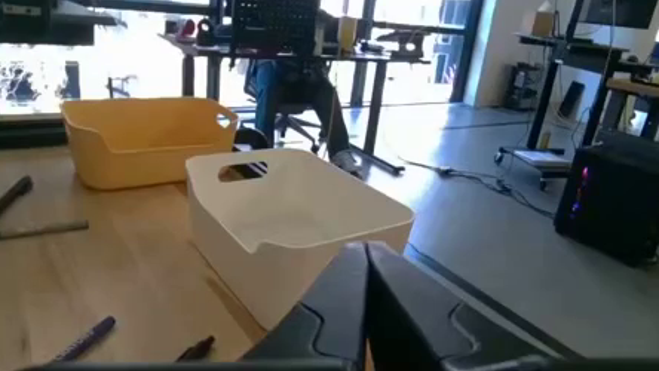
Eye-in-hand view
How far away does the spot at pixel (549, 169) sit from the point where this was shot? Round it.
The depth is 344cm.
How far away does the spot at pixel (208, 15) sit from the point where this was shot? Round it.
The depth is 378cm.
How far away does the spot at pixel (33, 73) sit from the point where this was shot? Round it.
The depth is 325cm.
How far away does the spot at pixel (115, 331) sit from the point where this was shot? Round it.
The depth is 34cm.
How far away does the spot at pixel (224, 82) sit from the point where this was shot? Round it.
The depth is 390cm.
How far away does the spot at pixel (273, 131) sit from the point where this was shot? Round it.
The depth is 333cm.
